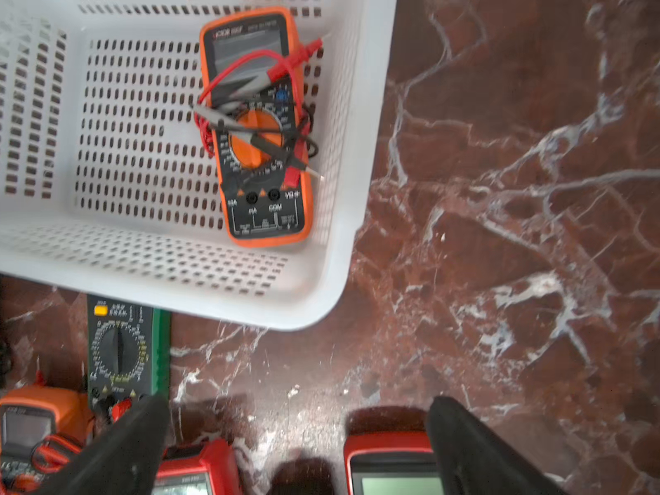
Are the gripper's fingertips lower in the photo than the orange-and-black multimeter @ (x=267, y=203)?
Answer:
Yes.
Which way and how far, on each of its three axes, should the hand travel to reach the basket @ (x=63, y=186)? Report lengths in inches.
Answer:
10 in left / 0 in up / 9 in forward.
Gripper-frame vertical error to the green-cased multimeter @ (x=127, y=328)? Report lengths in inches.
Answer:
4 in down.
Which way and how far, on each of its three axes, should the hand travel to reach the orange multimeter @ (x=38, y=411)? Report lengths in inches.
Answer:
10 in left / 7 in down / 4 in forward.
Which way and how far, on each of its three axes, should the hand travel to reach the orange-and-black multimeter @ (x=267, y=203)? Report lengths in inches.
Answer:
1 in left / 1 in up / 6 in forward.
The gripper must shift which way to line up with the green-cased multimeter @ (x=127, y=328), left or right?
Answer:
Left.
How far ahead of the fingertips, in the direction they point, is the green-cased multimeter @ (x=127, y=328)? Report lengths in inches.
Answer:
6 in.
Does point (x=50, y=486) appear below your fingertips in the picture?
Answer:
Yes.
